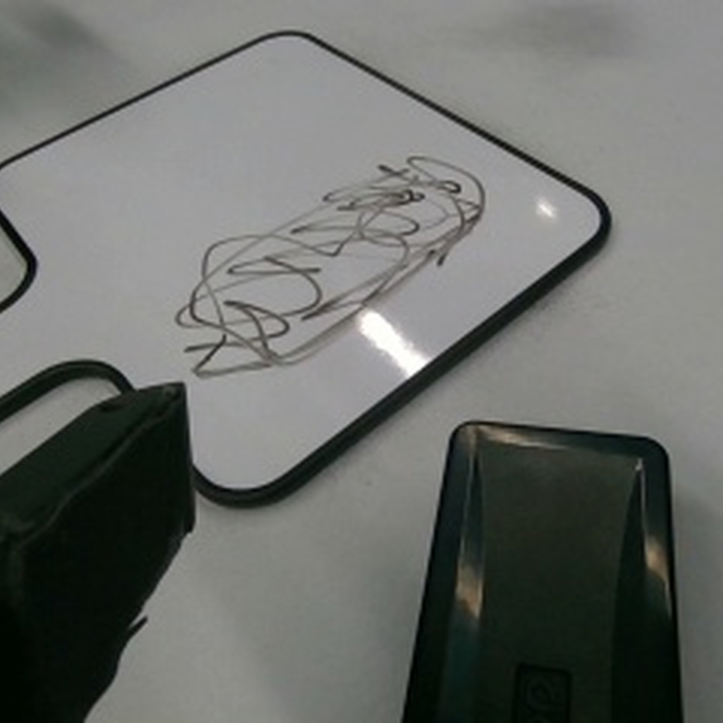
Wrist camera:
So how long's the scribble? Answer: 4.3 in
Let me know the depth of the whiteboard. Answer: 9.0 in
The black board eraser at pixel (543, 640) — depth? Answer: 4.8 in
